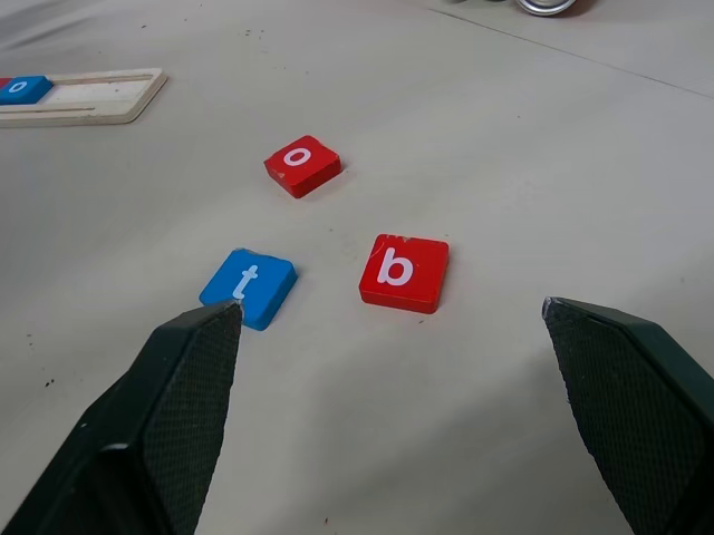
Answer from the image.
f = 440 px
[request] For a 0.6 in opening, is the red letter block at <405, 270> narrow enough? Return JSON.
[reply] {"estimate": false}
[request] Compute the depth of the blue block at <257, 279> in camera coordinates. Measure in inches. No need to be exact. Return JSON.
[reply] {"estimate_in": 7}
